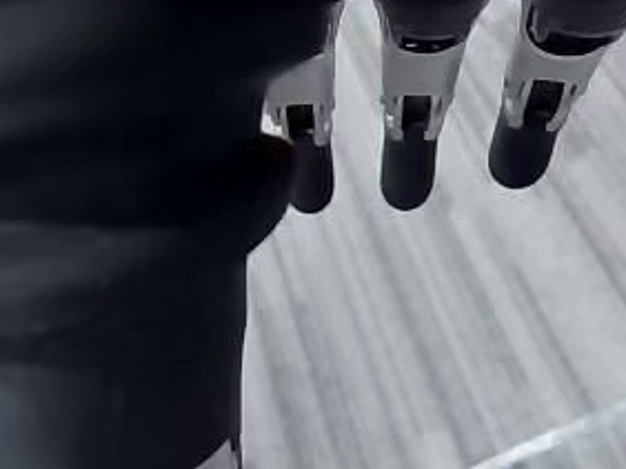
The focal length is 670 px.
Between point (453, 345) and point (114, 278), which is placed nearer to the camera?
point (114, 278)

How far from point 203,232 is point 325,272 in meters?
0.782

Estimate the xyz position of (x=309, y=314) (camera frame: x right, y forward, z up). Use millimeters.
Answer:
(-3, 815, -98)

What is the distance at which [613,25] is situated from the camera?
4.07 inches

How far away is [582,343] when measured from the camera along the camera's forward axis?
0.597m

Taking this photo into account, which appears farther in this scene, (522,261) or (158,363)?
(522,261)

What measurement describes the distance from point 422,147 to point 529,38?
4.6cm

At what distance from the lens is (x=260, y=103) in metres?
0.058

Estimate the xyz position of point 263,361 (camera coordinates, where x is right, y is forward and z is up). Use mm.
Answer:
(-62, 826, -158)

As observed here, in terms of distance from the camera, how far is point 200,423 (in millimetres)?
53

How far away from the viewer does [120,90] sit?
4.7 centimetres

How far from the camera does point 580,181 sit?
2.226 ft

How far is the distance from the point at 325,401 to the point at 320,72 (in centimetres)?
64.1

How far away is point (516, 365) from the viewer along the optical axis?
0.623 metres

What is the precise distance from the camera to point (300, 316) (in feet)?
2.696

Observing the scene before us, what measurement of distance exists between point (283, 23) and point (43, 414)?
0.035 m

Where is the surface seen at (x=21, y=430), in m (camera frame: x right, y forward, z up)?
(-0.021, 0.047, -0.014)

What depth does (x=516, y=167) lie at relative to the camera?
17.4cm

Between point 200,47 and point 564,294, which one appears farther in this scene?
point 564,294

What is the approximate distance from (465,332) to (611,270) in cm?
14.9

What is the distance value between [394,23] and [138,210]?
8.0cm
